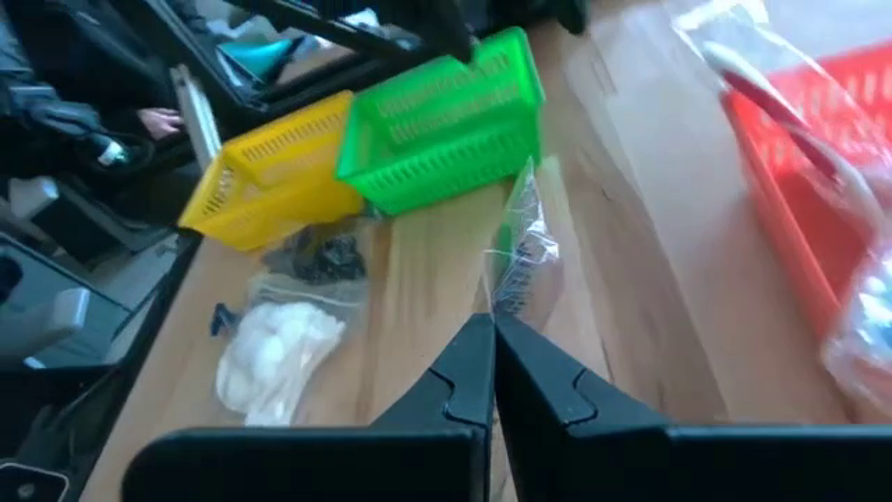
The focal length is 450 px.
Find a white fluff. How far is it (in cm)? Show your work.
Location: (289, 333)
Endpoints: (240, 412), (307, 303)
Size in pixels = sqrt((307 - 240)^2 + (412 - 303)^2) = 128 px
Actual size: about 7.7 cm
Distance from the camera = focal length * actual size / size in pixels = 450 * 7.7 / 128 = 27.1 cm
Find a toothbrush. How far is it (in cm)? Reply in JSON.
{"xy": [726, 62], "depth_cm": 21.3}
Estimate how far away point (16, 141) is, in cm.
55.0
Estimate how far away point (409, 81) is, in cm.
37.4
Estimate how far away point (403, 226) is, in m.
0.343
